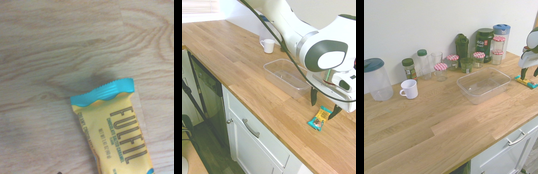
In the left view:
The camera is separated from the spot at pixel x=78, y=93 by 7 inches.
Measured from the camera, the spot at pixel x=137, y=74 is 8 inches away.
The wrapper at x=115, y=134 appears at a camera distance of 7 inches.
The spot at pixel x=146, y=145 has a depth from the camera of 7 inches.
